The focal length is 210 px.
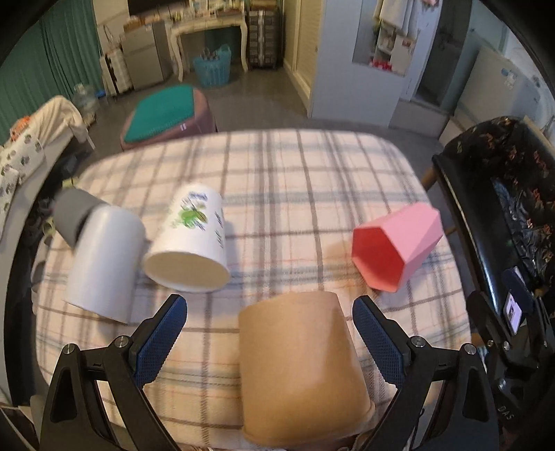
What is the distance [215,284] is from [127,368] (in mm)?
127

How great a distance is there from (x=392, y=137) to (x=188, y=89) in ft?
4.367

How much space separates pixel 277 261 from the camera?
0.204m

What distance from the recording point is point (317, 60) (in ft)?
2.786

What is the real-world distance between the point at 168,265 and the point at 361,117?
1497mm

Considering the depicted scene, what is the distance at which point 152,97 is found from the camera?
501 millimetres

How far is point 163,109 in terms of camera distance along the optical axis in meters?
0.447

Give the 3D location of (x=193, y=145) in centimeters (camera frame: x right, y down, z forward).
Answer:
(-11.6, -14.1, 29.0)

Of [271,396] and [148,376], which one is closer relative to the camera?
[148,376]

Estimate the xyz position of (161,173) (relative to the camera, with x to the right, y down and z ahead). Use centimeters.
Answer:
(-15.2, -8.9, 26.2)

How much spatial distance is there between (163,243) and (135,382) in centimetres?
10.5

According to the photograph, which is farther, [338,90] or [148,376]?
[338,90]

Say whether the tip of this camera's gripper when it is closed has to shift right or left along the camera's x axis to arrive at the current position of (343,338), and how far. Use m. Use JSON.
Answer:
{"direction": "right", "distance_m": 0.043}

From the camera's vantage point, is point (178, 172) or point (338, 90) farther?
point (338, 90)

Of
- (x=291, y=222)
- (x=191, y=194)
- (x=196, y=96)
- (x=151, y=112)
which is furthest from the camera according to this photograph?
(x=196, y=96)

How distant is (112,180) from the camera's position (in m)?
0.263

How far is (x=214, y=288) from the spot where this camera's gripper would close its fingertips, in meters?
0.073

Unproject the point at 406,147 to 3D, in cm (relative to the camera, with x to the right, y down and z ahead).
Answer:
(93.0, -61.2, 114.8)

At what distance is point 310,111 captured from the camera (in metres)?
1.165

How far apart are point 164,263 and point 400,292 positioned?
8.66 inches

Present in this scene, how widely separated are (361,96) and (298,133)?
1.158 metres

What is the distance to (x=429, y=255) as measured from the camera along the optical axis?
0.672ft

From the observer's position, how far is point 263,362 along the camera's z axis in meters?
0.103

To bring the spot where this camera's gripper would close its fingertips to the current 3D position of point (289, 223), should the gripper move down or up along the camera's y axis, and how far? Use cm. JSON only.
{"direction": "up", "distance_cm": 5.0}

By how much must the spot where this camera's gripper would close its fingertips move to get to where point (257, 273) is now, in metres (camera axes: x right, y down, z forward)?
(-0.012, -0.001, 0.067)

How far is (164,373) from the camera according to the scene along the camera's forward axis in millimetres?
149

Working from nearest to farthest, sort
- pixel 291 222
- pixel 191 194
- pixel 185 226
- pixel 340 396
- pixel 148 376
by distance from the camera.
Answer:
pixel 148 376
pixel 340 396
pixel 185 226
pixel 191 194
pixel 291 222
